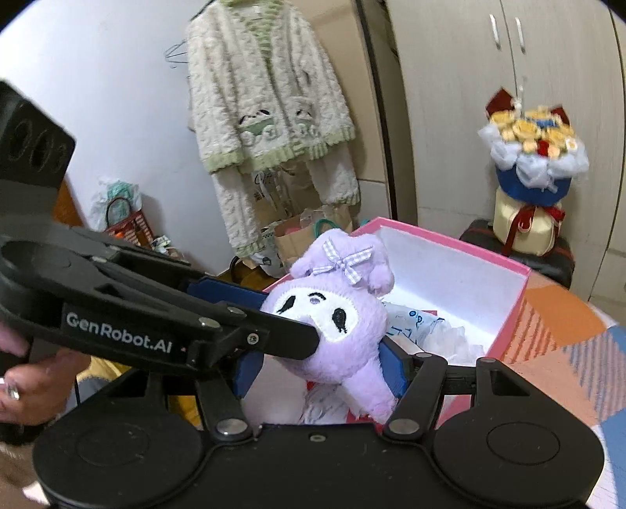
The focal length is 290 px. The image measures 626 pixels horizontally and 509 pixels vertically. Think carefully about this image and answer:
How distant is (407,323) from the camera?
0.305 metres

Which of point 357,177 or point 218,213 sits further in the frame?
point 218,213

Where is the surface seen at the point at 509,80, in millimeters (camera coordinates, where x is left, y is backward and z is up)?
(-519, -523, 534)

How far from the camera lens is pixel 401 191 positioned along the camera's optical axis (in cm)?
117.1

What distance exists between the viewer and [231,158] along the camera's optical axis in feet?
2.586

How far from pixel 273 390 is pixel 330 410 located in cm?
7.3

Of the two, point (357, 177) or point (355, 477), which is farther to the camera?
point (357, 177)

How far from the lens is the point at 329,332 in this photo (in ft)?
0.435

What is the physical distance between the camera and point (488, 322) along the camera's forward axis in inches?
11.63

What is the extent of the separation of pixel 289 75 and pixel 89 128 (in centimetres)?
92.5

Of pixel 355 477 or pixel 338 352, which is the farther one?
pixel 338 352

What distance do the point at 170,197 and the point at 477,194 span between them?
133.6 centimetres

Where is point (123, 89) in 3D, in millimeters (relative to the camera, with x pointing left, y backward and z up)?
(878, -894, 853)

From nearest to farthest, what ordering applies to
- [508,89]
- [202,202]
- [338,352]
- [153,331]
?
1. [153,331]
2. [338,352]
3. [508,89]
4. [202,202]

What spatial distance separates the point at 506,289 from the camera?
257 mm

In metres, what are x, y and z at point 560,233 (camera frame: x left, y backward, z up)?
(-0.750, -0.661, 0.136)

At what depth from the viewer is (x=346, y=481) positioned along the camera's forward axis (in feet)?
0.138

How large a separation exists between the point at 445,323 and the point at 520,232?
479 mm

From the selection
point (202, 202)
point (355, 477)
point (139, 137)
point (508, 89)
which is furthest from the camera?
point (202, 202)

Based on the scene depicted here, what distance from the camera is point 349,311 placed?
0.135 m

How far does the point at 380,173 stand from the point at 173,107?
1.027 m

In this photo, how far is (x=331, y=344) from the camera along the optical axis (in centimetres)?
13.2

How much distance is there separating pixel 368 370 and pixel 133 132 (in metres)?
1.444
